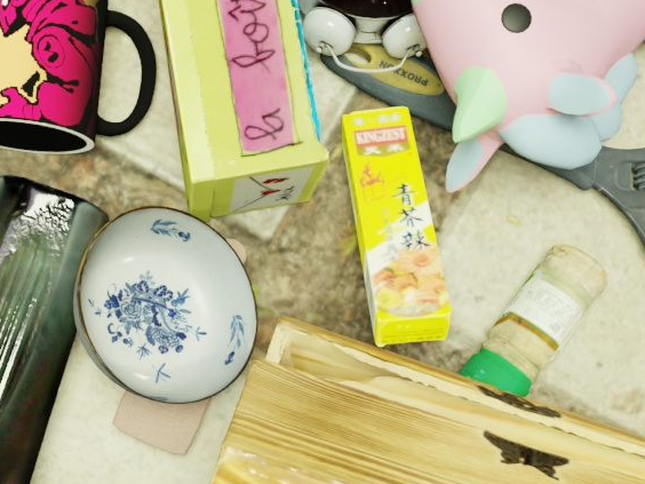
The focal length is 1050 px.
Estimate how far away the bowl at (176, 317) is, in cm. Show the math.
Edges: (165, 207), (165, 403)
Actual span parallel to the image plane ≈ 11.3 cm
Span in pixels = 403 − 207 = 196 px
Distance from the camera = focal length × actual span / span in pixels = 1050 × 11.3 / 196 = 60.5 cm
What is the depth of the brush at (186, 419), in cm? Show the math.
Edges: (234, 239), (147, 444)
Actual span parallel to the image plane ≈ 13.6 cm
Span in pixels = √((234 − 147)² + (444 − 239)²) = 223 px
Distance from the camera = focal length × actual span / span in pixels = 1050 × 13.6 / 223 = 64.0 cm
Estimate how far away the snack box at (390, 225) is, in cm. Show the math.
Edges: (377, 109), (414, 343)
Actual span parallel to the image plane ≈ 13.5 cm
Span in pixels = √((414 − 377)² + (343 − 109)²) = 237 px
Distance from the camera = focal length × actual span / span in pixels = 1050 × 13.5 / 237 = 59.8 cm
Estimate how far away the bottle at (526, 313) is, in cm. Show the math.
Edges: (587, 254), (490, 386)
Actual span parallel to the image plane ≈ 9.6 cm
Span in pixels = √((587 − 490)² + (386 − 254)²) = 164 px
Distance from the camera = focal length × actual span / span in pixels = 1050 × 9.6 / 164 = 61.5 cm
